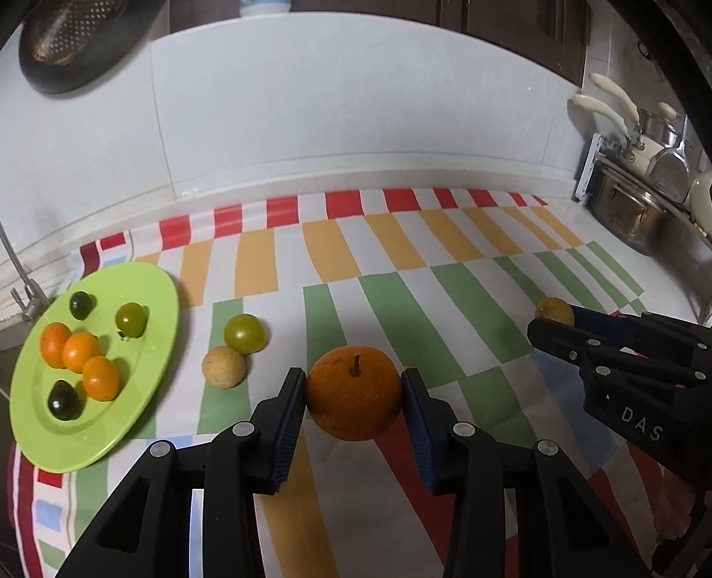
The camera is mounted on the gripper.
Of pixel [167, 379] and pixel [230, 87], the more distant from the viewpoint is pixel [230, 87].
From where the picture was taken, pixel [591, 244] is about 0.320 meters away.
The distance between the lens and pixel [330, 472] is 0.130 meters.
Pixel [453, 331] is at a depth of 0.207 meters.
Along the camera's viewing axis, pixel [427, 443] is 0.072 meters out.
